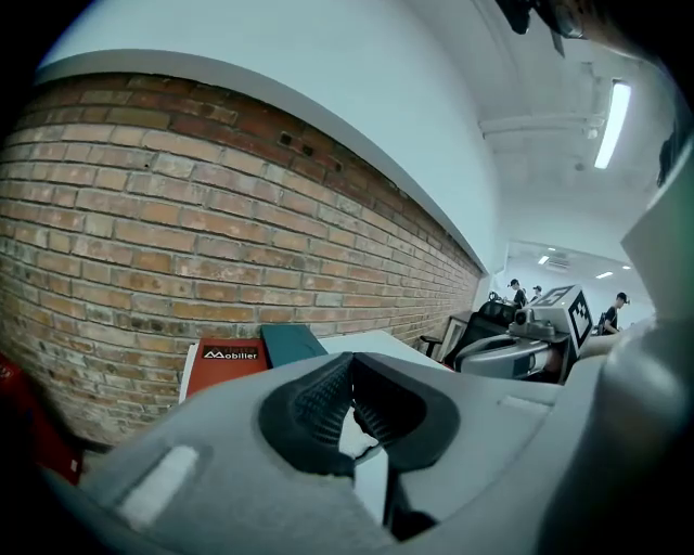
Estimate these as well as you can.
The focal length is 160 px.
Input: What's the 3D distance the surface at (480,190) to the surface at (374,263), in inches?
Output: About 55.2 in.
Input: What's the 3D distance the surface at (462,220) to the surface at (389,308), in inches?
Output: About 30.1 in.
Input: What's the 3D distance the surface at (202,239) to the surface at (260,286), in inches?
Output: About 8.1 in.
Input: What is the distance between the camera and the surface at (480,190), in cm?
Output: About 116.9 cm.
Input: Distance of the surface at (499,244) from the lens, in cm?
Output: About 227.2 cm.
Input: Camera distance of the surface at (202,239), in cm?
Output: About 32.4 cm.
